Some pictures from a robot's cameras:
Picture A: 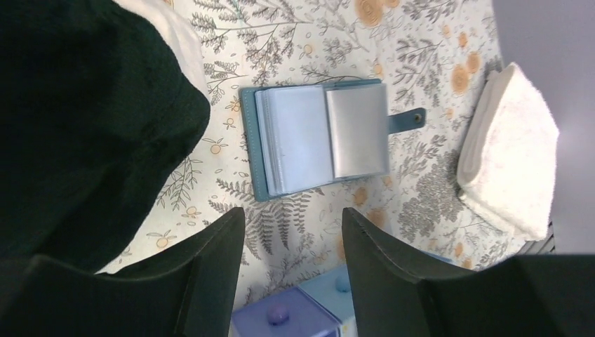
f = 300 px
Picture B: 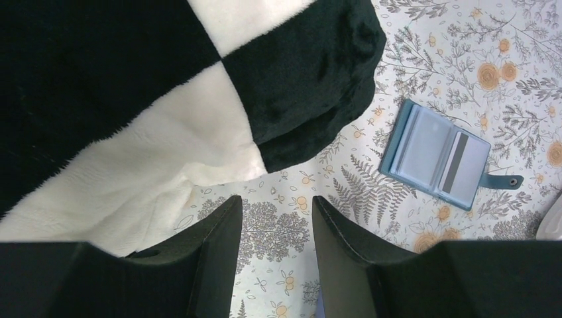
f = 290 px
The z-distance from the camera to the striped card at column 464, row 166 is 390 millimetres.
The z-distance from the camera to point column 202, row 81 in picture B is 147 millimetres.
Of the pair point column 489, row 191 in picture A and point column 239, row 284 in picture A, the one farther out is point column 489, row 191 in picture A.
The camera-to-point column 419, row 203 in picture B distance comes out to 385 millimetres.
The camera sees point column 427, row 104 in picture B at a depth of 385 millimetres.
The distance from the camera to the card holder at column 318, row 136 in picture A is 291 millimetres.
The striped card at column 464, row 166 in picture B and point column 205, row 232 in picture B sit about 406 millimetres from each other.
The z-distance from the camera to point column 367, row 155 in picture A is 317 millimetres.
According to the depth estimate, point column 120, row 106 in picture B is 126 millimetres from the camera.
